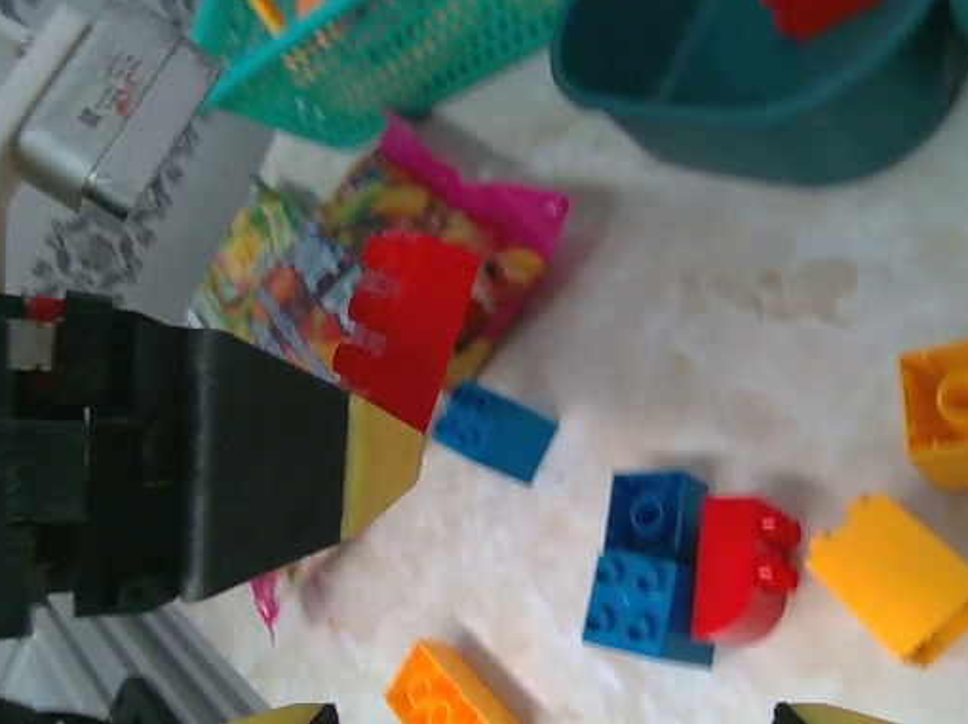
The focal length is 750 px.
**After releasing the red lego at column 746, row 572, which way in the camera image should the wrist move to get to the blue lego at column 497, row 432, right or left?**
Left.

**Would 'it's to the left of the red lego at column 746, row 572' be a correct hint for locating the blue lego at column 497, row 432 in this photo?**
Yes.

